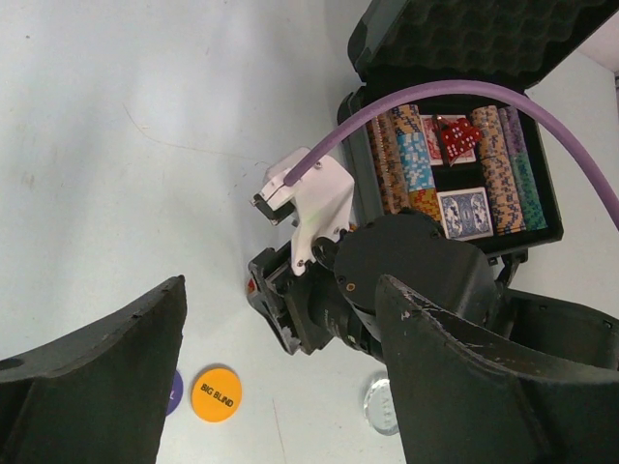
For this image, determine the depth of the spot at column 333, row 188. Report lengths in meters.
0.270 meters
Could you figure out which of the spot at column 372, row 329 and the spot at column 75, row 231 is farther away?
the spot at column 75, row 231
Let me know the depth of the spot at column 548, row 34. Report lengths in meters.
0.527 meters
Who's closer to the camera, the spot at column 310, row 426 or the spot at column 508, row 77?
the spot at column 310, row 426
